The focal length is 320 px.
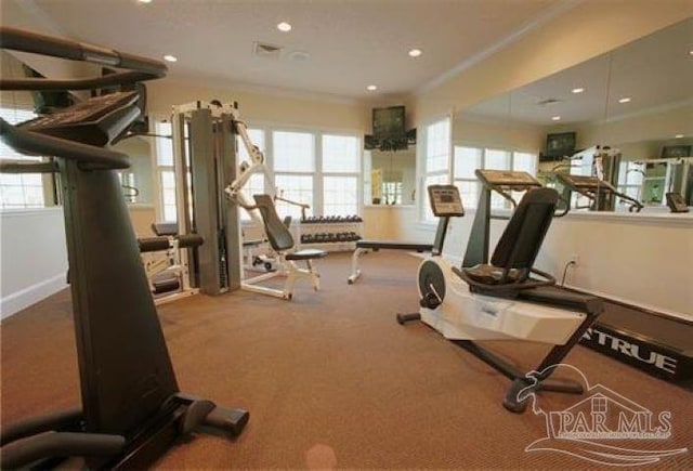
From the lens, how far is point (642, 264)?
2738mm

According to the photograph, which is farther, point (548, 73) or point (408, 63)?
point (408, 63)

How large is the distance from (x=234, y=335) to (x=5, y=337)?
1686mm

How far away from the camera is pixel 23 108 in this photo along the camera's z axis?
120 inches

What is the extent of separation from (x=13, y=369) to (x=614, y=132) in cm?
512

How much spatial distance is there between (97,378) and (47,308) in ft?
9.37

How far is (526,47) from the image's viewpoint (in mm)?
3863

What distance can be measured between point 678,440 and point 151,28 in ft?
18.2

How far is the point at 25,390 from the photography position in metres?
1.75

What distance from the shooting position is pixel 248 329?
2607mm

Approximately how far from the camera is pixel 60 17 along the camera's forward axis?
11.8ft

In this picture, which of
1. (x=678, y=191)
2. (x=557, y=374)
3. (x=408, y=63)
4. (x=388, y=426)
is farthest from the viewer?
(x=408, y=63)

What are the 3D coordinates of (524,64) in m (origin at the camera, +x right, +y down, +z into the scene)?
(2.15, -2.06, 3.92)

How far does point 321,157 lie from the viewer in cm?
643

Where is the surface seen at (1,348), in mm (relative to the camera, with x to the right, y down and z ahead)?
(-2399, 783, 2260)

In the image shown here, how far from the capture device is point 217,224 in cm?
353

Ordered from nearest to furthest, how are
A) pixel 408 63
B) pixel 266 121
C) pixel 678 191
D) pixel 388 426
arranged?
pixel 388 426
pixel 678 191
pixel 408 63
pixel 266 121

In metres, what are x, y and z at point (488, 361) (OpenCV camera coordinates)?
(0.90, 0.79, 2.04)

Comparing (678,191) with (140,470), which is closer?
(140,470)

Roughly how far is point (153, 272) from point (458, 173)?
175 inches

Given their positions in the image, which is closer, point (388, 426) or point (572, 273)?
point (388, 426)

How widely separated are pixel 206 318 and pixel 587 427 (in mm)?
2703

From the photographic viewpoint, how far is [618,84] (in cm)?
309
